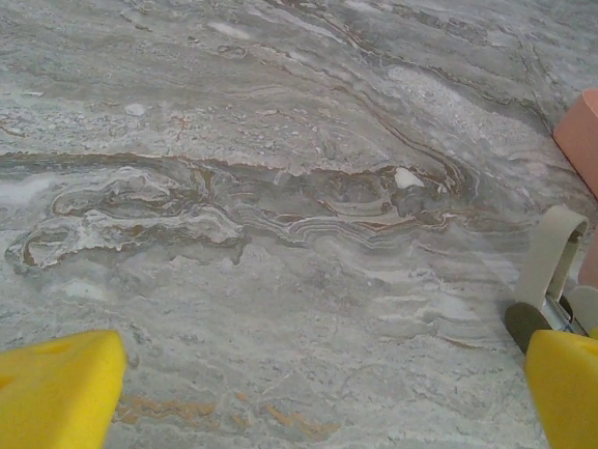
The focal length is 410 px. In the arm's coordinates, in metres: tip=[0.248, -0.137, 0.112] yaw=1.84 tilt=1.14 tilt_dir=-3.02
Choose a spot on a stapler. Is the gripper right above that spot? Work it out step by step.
Stapler: at (540, 308)
Going straight down, the gripper lands at: (253, 428)
Error right in the image ≈ 0.146 m
Error up in the image ≈ 0.062 m
Image right, in the arm's axes = (cos(yaw), sin(yaw)) = (cos(1.84), sin(1.84)) = (-0.266, 0.964)
Image up, in the arm's axes = (-sin(yaw), cos(yaw)) = (-0.964, -0.266)
Move = error right · image right + error up · image up = 0.146 · (-0.266, 0.964) + 0.062 · (-0.964, -0.266) = (-0.099, 0.124) m
New position = tip + move = (0.248, -0.137) + (-0.099, 0.124) = (0.149, -0.013) m
Length of the move = √((-0.099)² + 0.124²) = 0.159 m
Lined up (within 0.02 m)? 0.159 ≥ 0.02, so no
